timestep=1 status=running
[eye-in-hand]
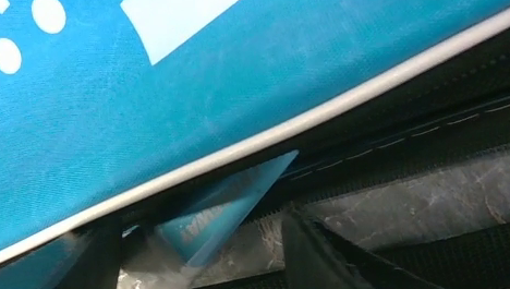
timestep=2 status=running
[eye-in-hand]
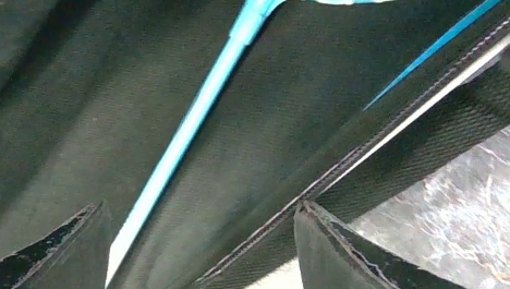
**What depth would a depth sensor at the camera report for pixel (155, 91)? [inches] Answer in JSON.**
{"answer_in": 10}

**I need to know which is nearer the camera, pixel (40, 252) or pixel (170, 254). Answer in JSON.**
{"answer": "pixel (40, 252)"}

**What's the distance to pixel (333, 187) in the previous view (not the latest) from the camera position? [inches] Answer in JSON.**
{"answer_in": 6}

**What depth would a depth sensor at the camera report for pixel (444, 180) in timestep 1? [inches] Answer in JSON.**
{"answer_in": 6}

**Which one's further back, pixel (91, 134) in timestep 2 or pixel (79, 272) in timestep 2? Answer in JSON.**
{"answer": "pixel (91, 134) in timestep 2"}

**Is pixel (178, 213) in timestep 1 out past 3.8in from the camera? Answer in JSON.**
{"answer": true}

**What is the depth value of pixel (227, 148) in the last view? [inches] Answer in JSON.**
{"answer_in": 9}

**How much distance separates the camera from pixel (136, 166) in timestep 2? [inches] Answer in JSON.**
{"answer_in": 10}

